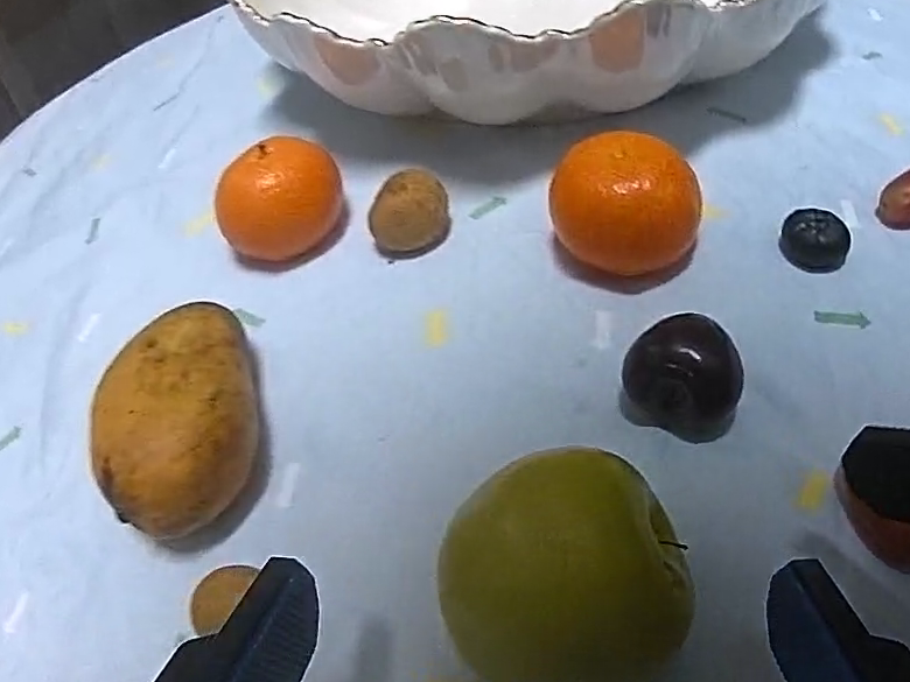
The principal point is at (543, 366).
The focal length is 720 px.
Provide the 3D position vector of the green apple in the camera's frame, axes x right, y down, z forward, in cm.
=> (0.4, 3.1, 11.0)
